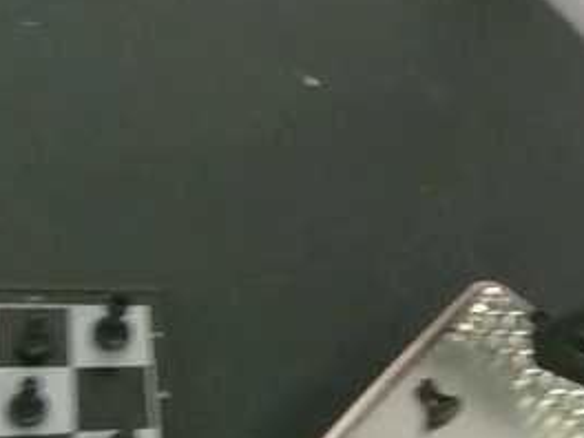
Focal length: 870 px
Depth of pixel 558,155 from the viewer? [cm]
62.8 cm.
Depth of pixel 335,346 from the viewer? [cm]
45.5 cm.
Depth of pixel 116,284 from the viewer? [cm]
44.5 cm.
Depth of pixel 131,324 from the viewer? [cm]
40.8 cm.
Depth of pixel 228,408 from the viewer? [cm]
41.4 cm.
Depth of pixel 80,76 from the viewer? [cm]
54.2 cm.
